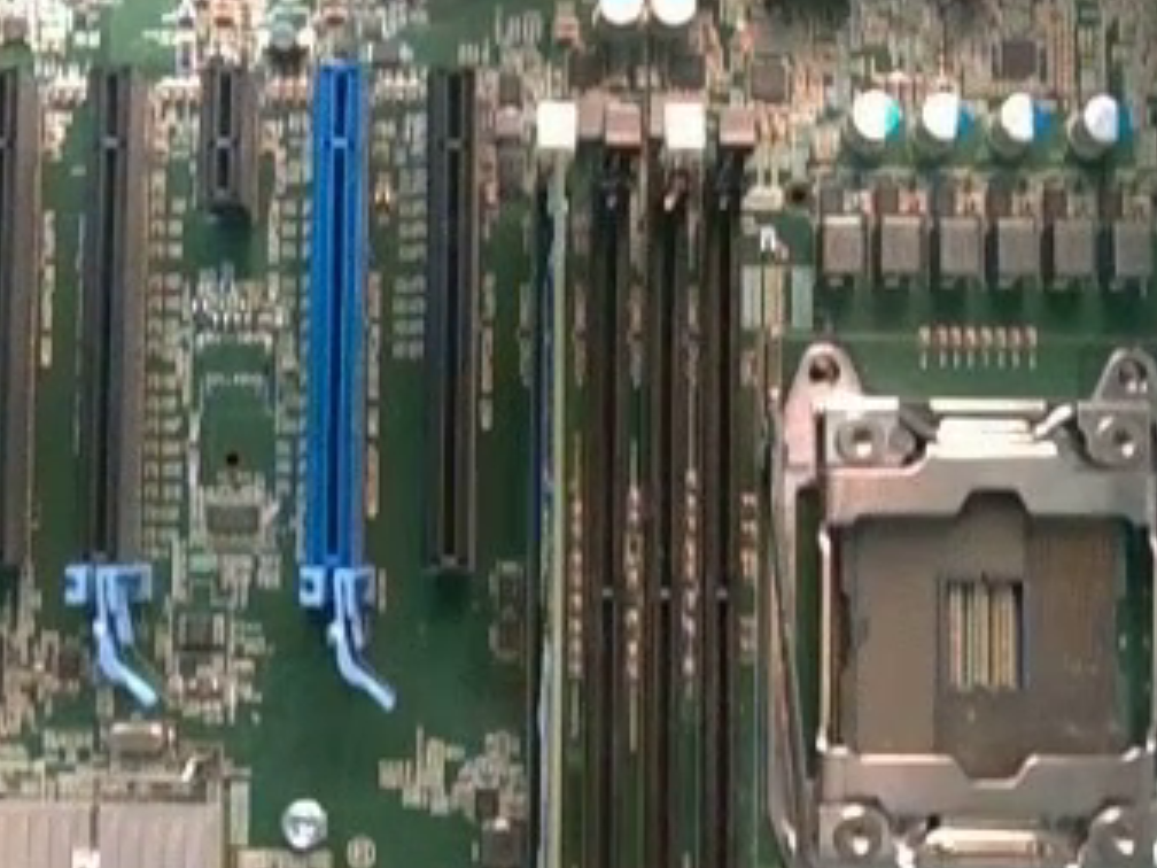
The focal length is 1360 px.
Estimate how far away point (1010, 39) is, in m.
0.250
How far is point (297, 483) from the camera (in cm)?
25.0
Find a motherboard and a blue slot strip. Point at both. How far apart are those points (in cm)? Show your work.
Motherboard: pixel (618, 415), depth ≈ 24.8 cm
Blue slot strip: pixel (335, 573), depth ≈ 23.6 cm
Difference across the image ≈ 5.7 cm
Depth difference = 24.8 − 23.6 = 1.2 cm
Straight-line distance = √(difference across the image² + depth difference²) = √(5.7² + 1.2²) = 5.8 cm
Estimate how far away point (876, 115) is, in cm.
24.3
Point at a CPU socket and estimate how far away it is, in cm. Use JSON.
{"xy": [979, 683], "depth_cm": 24.4}
